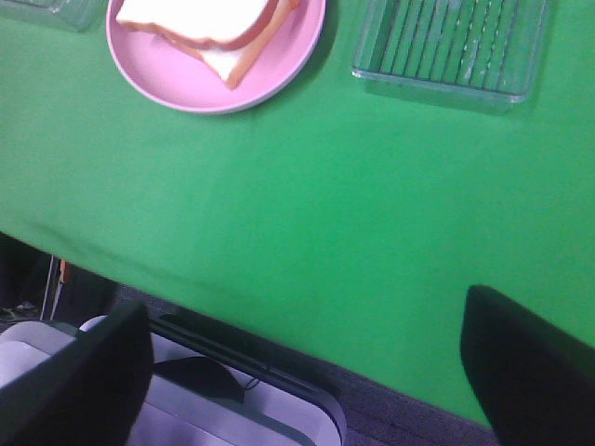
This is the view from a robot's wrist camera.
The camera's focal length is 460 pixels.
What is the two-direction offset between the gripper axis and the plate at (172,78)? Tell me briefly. 4.5 in left and 1.3 in up, then it's aligned.
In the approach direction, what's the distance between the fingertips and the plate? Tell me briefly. Close to 14.3 in.
